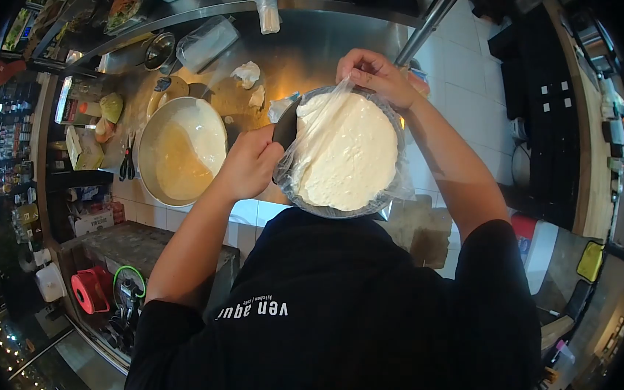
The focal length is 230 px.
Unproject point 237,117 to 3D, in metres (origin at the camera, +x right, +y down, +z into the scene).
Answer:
(-0.231, -0.245, 0.653)

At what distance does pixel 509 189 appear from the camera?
4.149 feet

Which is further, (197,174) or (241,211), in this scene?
(241,211)

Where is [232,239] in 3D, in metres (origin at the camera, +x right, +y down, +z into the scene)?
(-0.562, 0.313, 1.504)

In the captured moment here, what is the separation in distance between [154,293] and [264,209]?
1171mm

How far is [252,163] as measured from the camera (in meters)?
0.300

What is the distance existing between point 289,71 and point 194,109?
32.8 centimetres

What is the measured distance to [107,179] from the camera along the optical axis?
1.446 m

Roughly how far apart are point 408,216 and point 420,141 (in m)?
1.143

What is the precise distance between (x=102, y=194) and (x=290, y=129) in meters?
2.219

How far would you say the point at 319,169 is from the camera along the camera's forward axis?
1.112 feet

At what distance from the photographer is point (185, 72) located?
2.059 ft

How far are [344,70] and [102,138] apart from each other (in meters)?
1.039

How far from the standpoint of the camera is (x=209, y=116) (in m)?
0.605

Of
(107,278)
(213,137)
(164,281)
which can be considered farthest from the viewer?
(107,278)

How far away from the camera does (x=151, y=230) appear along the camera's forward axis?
1528 millimetres

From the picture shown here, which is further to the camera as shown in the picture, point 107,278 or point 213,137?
point 107,278

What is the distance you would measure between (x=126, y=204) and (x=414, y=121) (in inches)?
90.47

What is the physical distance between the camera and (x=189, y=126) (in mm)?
620

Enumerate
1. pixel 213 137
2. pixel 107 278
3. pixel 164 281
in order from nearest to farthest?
pixel 164 281 < pixel 213 137 < pixel 107 278

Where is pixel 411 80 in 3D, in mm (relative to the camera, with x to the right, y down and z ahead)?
(454, -519, 858)

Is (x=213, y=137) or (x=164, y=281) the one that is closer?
(x=164, y=281)

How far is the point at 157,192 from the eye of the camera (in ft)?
1.899
